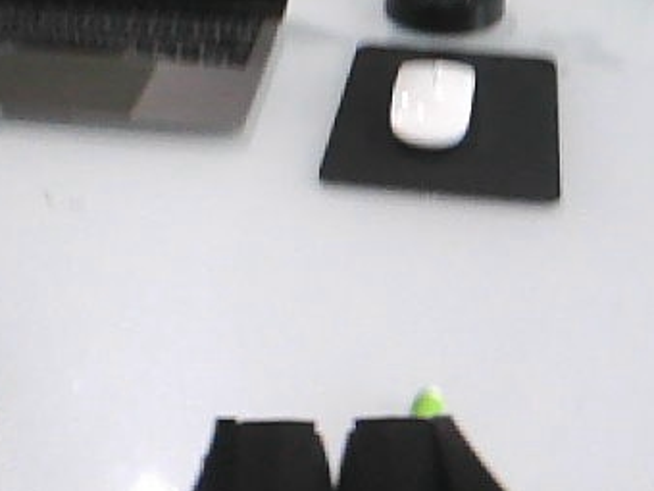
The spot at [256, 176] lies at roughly 64.5 centimeters from the camera.
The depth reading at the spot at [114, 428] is 48.4 centimeters.
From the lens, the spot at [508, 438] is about 48.1 centimeters away.
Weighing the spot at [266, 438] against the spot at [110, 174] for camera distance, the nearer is the spot at [266, 438].
